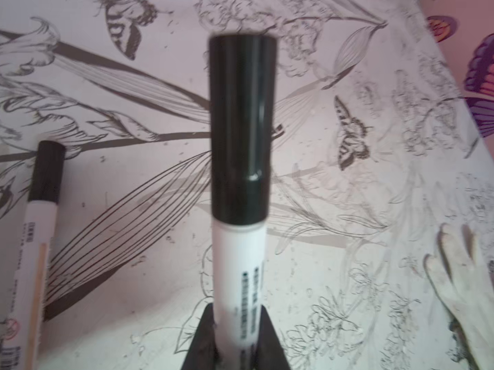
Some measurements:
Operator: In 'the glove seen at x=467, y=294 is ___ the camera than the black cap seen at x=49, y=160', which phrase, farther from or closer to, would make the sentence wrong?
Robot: Closer to
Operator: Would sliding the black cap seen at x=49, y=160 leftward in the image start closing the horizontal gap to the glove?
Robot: No
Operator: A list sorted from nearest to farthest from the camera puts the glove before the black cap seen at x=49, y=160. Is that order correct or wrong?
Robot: Wrong
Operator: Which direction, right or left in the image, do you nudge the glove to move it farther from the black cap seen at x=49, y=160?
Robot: Right
